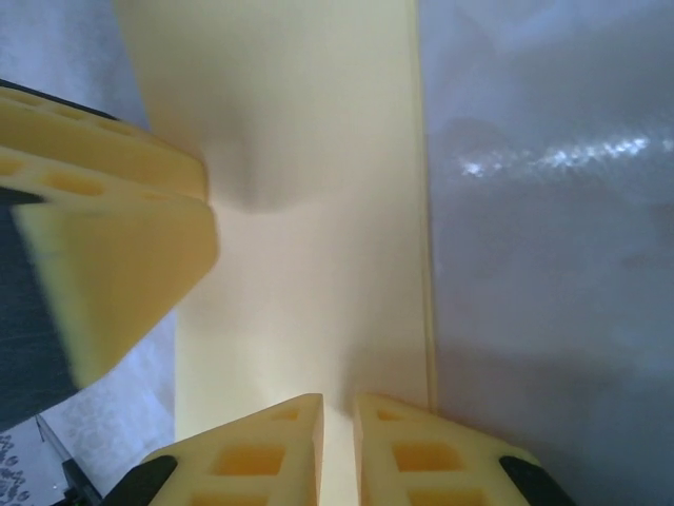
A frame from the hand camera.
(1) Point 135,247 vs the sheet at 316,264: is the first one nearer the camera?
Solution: yes
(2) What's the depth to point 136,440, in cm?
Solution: 24.8 cm
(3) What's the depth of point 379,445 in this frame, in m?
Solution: 0.067 m
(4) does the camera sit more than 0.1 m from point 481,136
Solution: no
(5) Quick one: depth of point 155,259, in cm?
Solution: 7.5 cm
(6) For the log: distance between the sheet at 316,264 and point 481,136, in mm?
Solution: 47 mm
